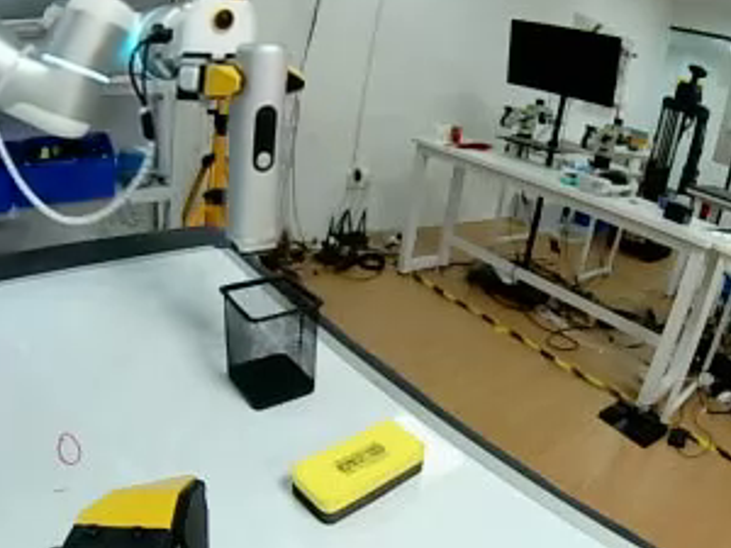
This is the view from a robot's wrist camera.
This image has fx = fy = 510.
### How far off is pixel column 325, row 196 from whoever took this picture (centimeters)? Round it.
302 centimeters

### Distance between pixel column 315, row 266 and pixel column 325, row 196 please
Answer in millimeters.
460 millimeters

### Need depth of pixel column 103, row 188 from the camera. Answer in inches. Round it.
69 inches

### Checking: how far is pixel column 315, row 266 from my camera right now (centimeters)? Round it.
283 centimeters

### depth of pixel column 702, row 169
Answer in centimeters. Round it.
460 centimeters

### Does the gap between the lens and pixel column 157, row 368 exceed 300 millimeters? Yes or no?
yes

